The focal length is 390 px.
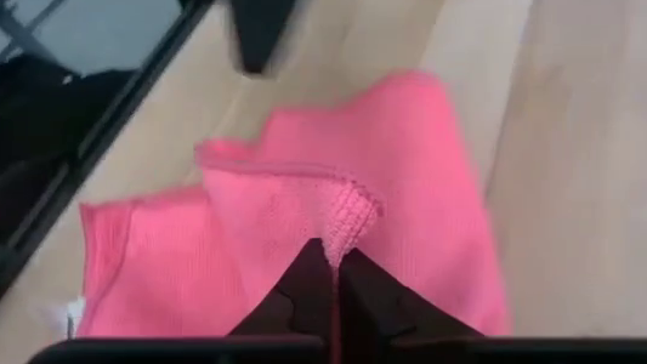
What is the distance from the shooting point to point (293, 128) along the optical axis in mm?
183

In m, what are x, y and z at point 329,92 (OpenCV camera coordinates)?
(0.003, -0.047, 0.211)

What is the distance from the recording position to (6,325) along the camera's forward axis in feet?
0.557

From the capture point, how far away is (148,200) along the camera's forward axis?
0.184m

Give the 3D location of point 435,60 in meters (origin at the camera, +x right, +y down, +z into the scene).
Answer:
(0.058, -0.064, 0.211)

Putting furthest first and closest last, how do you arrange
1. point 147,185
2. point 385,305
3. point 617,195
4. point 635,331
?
point 147,185 → point 617,195 → point 635,331 → point 385,305

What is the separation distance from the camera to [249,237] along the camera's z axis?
0.148m

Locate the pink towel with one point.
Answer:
[312,209]

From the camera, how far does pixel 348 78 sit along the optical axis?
0.214 metres

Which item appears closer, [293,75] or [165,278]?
[165,278]

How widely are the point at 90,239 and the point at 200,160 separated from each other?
0.062m

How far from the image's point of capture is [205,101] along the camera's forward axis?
222mm

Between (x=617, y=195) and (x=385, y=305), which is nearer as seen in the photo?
(x=385, y=305)

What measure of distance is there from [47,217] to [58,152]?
3.8 centimetres

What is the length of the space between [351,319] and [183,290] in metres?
0.099

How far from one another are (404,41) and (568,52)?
0.079m

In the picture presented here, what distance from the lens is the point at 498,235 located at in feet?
0.524

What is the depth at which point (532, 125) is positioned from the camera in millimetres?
183
